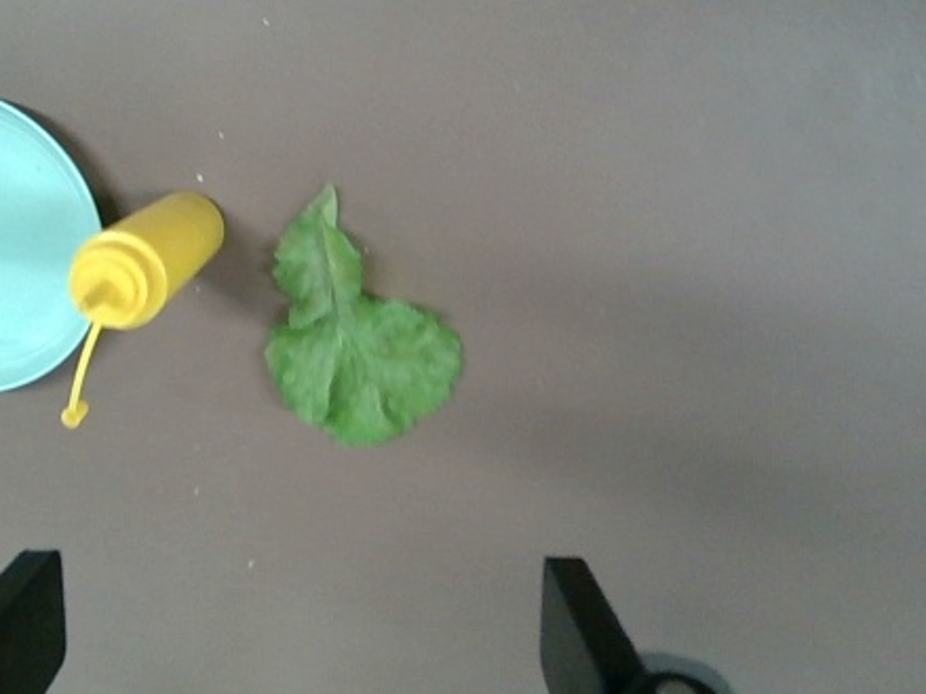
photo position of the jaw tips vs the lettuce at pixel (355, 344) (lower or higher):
lower
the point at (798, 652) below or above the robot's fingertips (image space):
below
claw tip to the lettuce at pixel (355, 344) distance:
363 mm
